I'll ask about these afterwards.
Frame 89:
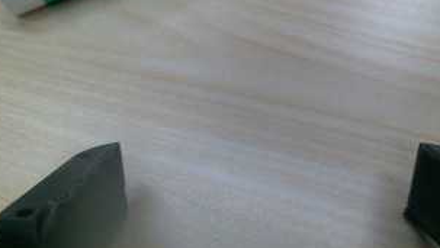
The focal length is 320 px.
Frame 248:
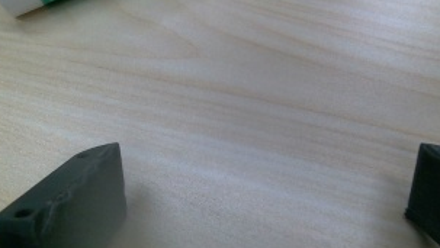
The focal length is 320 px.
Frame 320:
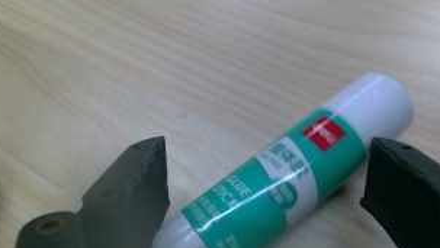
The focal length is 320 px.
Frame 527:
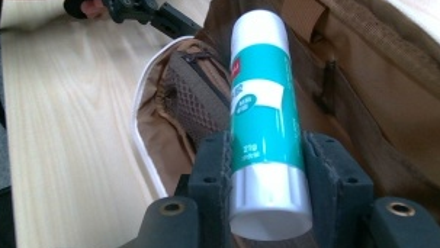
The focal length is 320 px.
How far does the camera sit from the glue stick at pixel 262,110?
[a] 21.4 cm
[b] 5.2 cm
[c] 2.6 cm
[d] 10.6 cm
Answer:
[d]
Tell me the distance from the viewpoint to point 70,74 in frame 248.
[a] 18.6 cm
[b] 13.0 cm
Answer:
[b]
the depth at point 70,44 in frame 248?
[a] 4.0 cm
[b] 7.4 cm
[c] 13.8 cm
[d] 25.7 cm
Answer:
[c]
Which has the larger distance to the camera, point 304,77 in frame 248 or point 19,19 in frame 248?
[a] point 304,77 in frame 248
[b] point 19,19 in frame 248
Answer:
[b]
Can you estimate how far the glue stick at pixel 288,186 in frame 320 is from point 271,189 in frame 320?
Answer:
0.6 cm
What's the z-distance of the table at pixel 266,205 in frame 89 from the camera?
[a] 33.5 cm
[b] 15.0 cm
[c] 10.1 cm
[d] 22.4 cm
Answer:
[c]
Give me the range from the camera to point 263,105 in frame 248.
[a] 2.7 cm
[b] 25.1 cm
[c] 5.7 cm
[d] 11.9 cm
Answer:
[d]
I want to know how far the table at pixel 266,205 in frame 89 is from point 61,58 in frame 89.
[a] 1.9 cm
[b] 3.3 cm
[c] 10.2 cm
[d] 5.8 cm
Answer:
[c]
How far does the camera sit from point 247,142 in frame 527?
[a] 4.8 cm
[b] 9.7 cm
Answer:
[b]
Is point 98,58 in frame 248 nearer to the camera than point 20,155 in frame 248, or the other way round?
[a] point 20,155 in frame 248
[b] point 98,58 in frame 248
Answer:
[a]
